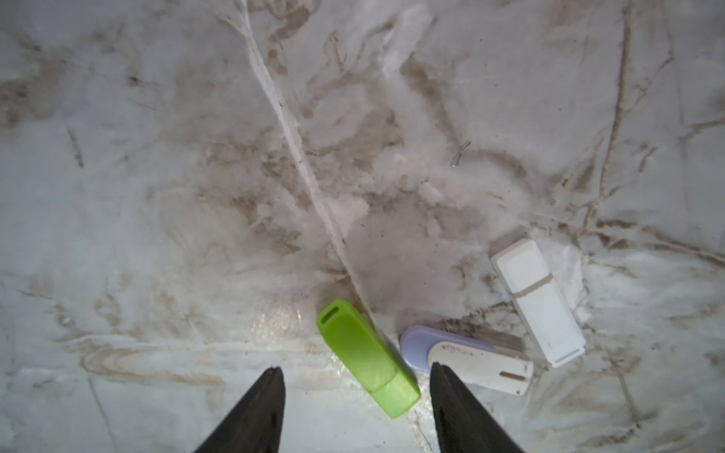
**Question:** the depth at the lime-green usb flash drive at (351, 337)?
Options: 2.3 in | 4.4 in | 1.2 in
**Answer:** 4.4 in

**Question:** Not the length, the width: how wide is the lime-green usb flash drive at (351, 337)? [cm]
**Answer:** 1.9 cm

